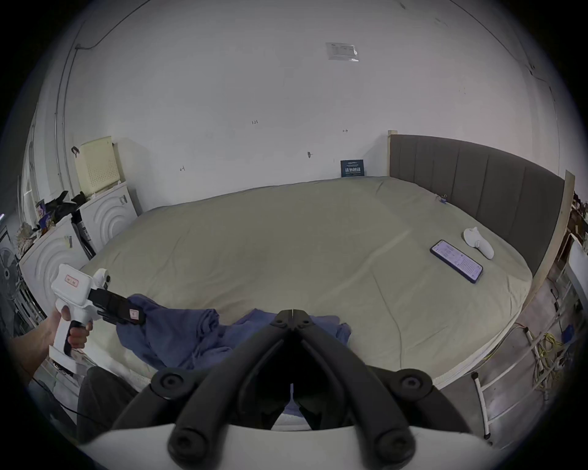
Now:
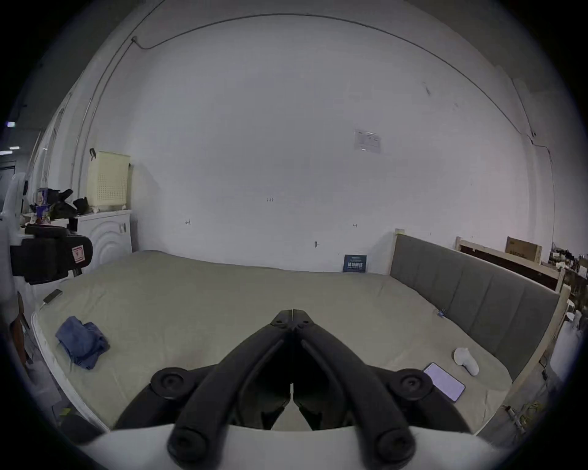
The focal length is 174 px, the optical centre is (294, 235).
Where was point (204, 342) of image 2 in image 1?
[210, 249]
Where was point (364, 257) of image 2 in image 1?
[360, 161]
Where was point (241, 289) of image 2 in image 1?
[242, 205]
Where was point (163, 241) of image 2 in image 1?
[163, 196]
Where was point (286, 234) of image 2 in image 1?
[278, 150]
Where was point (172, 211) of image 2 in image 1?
[164, 164]
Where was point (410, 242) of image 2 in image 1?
[404, 140]
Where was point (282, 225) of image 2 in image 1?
[272, 142]
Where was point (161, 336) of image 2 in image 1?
[171, 259]
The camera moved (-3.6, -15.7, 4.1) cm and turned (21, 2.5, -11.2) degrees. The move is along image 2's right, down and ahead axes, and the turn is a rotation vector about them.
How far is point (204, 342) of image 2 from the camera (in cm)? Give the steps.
Match in image 1: (210, 249)
Lens distortion: too large to triangulate
Depth ~ 42.5 cm
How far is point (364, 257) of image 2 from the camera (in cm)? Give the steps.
Match in image 1: (360, 161)
Lens distortion: too large to triangulate
Depth ~ 121.9 cm
